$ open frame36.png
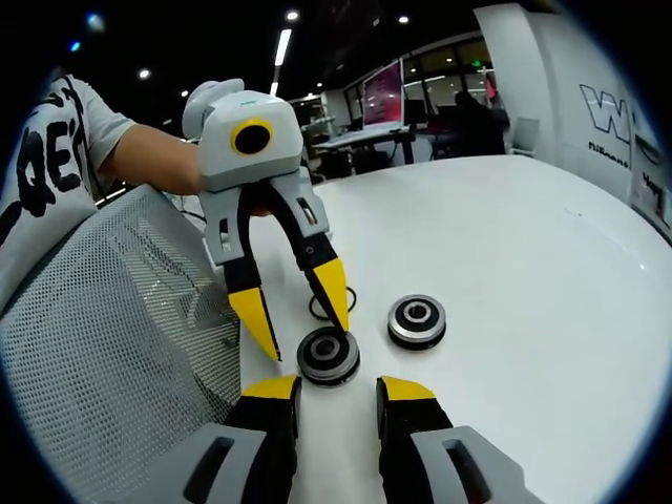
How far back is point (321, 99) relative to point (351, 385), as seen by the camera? 3172mm.
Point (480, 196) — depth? 336mm.
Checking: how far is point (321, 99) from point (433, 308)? 4489mm.
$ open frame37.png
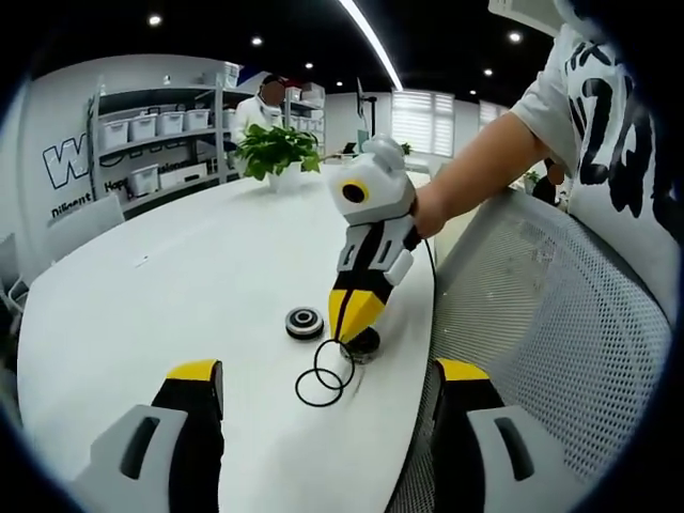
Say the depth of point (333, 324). 193mm.
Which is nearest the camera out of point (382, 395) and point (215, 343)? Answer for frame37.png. Point (382, 395).
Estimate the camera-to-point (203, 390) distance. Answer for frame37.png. 75mm.
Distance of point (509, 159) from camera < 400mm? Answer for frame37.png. Yes.
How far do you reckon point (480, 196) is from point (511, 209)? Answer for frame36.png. 70mm.
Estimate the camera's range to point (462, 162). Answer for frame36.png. 565mm.
